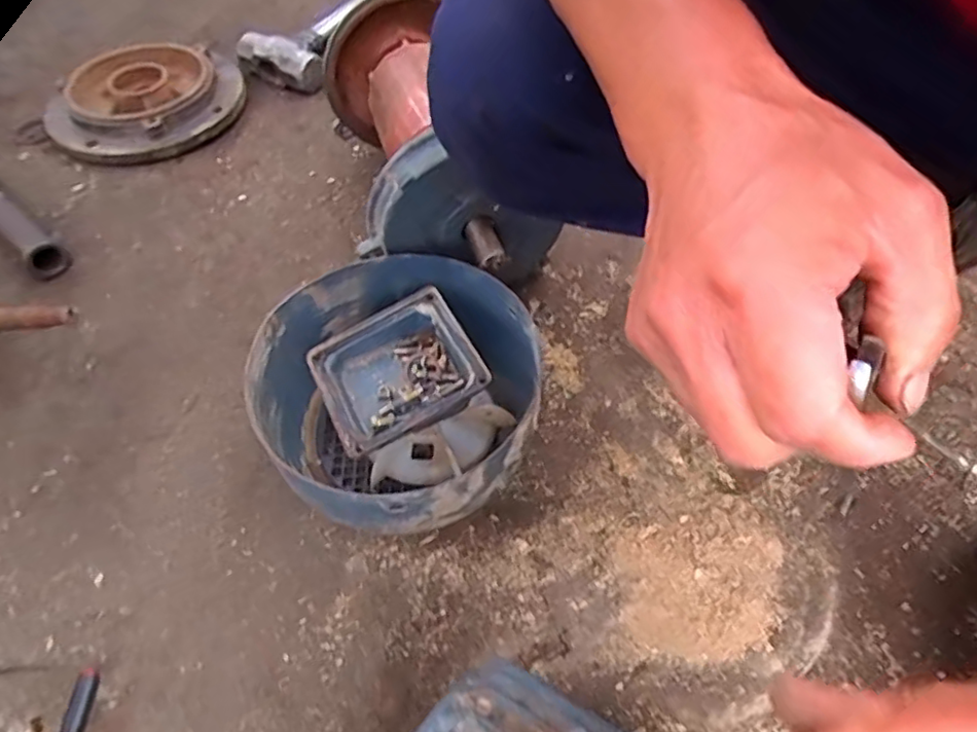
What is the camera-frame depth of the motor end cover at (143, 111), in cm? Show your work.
Opposite edges: (42, 116), (246, 89)
Physical span across the line of sight ≈ 27.3 cm
Span in the image = √((246 - 42)² + (116 - 89)²) = 206 px
Focal length ≈ 640 px
Depth = focal length × physical span / span in the image = 640 × 27.3 / 206 = 84.8 cm
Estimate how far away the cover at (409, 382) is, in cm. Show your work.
Opposite edges: (327, 410), (468, 335)
Physical span across the line of sight ≈ 13.0 cm
Span in the image = √((468 - 327)² + (410 - 335)²) = 160 px
Depth = focal length × physical span / span in the image = 640 × 13.0 / 160 = 52.0 cm
